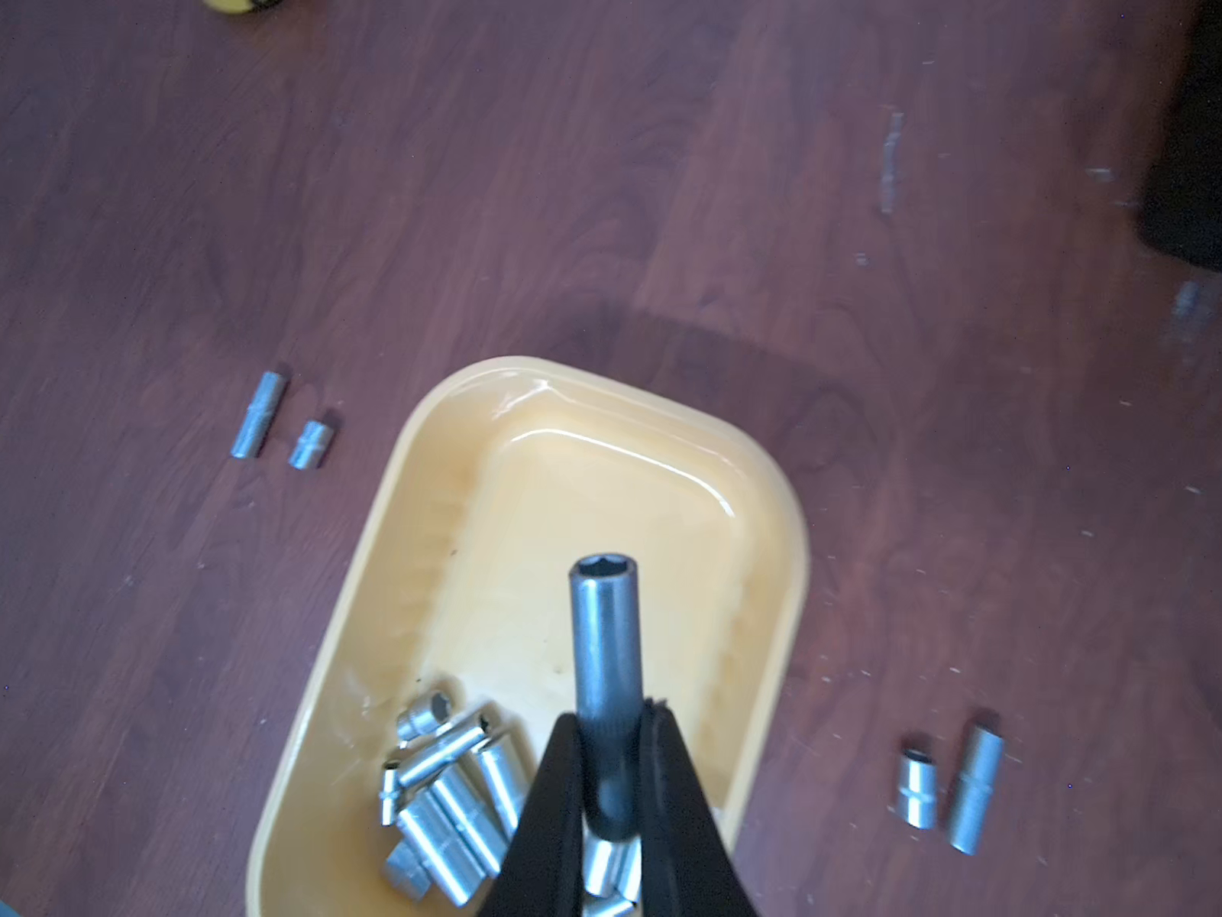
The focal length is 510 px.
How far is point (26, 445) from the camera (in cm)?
29.6
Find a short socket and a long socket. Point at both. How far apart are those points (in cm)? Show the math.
Short socket: at (423, 717), depth: about 24.2 cm
Long socket: at (601, 578), depth: about 8.2 cm
Difference in the image plane: about 13.4 cm
Depth difference = 24.2 - 8.2 = 16.0 cm
Straight-line distance = sqrt(difference in the image plane^2 + depth difference^2) = sqrt(13.4^2 + 16.0^2) = 20.9 cm
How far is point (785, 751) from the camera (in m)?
0.23
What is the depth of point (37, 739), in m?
0.28
